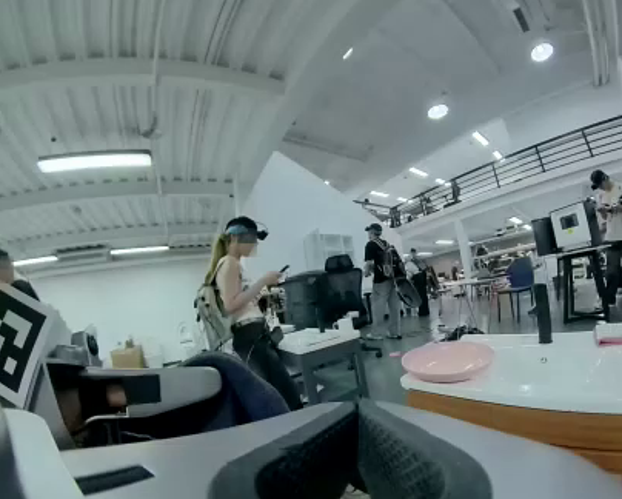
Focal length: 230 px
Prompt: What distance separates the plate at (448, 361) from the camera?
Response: 53 cm

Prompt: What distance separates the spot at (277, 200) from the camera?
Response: 403 cm

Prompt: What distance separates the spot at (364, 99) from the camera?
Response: 476 cm

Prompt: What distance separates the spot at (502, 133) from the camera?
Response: 452 cm

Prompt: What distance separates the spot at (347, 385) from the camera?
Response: 135 cm

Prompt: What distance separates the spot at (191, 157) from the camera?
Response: 288 cm

